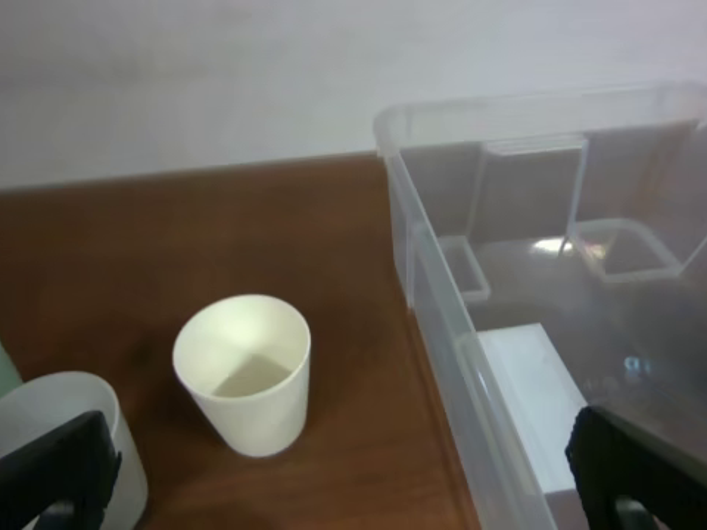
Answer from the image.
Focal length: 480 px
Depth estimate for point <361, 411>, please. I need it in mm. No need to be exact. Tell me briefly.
334 mm from the camera.
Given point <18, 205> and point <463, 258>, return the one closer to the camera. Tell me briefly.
Point <463, 258> is nearer the lens.
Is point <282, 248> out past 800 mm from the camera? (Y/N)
N
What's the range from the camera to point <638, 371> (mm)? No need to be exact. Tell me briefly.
Its depth is about 346 mm.
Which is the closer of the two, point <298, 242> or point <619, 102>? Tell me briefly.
It looks like point <619, 102> is nearer.
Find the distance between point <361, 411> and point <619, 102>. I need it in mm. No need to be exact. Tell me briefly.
approx 322 mm
